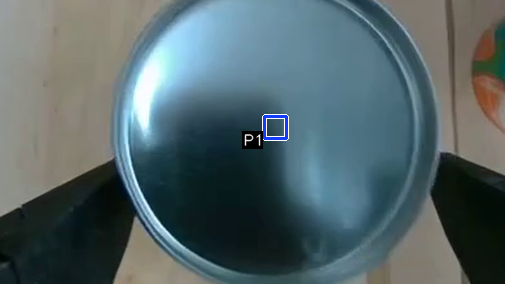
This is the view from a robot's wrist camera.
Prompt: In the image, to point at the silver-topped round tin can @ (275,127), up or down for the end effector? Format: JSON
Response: {"value": "up"}

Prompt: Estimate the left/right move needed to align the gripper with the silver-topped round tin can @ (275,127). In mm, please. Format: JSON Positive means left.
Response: {"left_mm": 6}

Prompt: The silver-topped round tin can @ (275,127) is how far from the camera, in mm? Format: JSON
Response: {"value_mm": 93}

